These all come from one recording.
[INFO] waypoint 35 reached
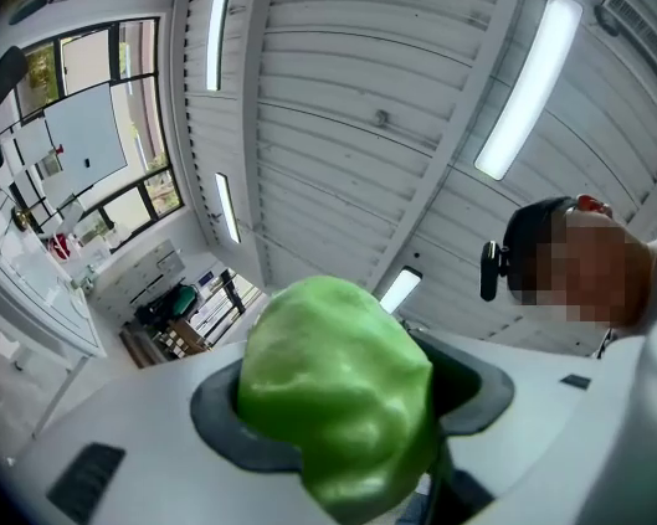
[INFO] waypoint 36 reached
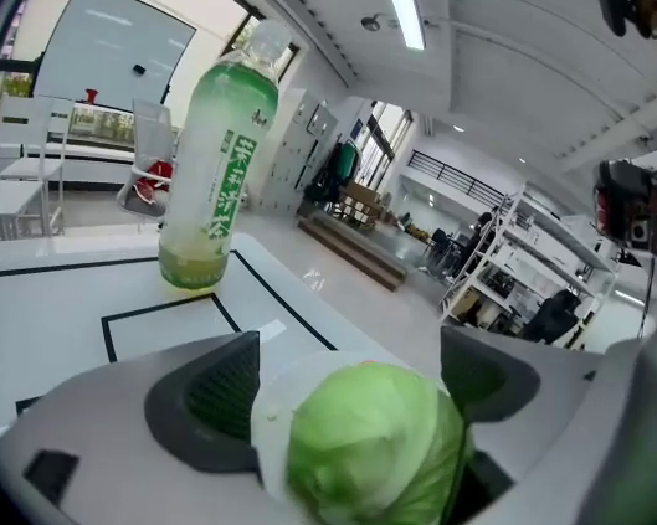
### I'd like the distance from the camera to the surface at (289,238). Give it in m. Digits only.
2.41

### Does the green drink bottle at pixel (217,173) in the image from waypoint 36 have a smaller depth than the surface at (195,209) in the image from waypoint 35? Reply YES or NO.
YES

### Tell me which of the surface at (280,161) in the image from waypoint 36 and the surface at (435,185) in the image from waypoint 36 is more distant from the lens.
surface at (435,185) in the image from waypoint 36

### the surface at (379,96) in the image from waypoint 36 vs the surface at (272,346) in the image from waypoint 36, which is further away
surface at (379,96) in the image from waypoint 36

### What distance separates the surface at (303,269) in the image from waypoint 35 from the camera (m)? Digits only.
3.14

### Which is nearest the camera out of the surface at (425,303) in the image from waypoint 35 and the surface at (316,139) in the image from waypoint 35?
surface at (316,139) in the image from waypoint 35

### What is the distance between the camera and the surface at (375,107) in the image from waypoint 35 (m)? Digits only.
1.12

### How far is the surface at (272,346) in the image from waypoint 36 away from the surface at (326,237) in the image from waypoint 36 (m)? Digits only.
2.61

